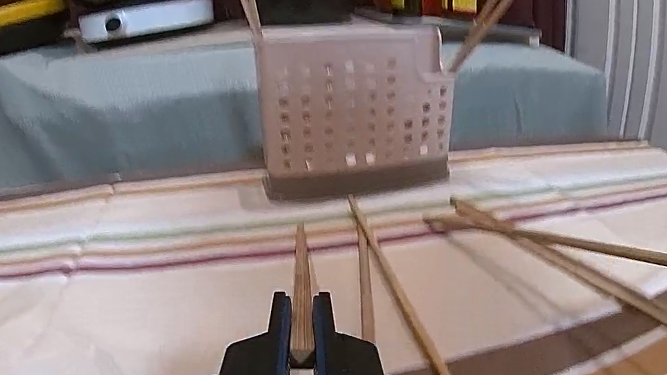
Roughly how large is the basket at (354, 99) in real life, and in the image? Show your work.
True size ≈ 15.6 cm
Edges: (352, 23), (361, 193)
Size in pixels = √((361 − 352)² + (193 − 23)²) = 170 px
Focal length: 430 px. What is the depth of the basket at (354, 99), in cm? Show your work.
Depth = focal length × true size / size in pixels = 430 × 15.6 / 170 = 39.5 cm
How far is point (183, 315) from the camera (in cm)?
25.4
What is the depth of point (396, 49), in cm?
34.4
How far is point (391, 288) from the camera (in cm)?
27.0
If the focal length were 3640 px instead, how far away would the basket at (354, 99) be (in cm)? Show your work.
Depth = focal length × true size / size in pixels = 3640 × 15.6 / 170 = 334.0 cm
